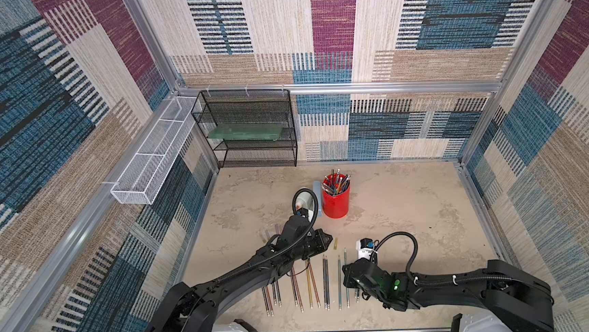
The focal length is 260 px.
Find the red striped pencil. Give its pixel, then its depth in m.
(270, 305), 0.831 m
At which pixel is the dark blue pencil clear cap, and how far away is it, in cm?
(323, 256), 94.2 cm
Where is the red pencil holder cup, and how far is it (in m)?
(335, 186), 0.964 m
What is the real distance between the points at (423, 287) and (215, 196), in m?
0.91
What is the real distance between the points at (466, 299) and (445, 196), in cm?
69.0
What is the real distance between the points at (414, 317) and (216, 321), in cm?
60.1
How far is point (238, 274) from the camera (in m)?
0.53
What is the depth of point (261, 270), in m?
0.57
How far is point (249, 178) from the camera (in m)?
1.18
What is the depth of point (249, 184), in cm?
116.2
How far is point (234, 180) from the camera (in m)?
1.18
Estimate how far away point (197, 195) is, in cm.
111.0
